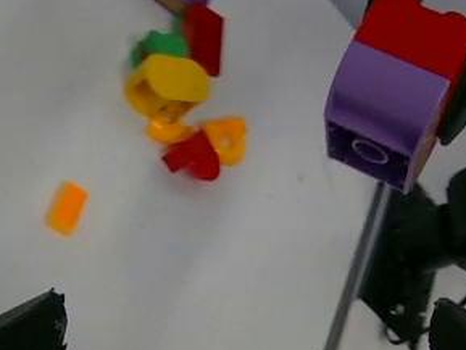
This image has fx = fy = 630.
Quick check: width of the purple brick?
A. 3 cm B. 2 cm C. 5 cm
A. 3 cm
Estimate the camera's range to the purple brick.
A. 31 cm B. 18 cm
B. 18 cm
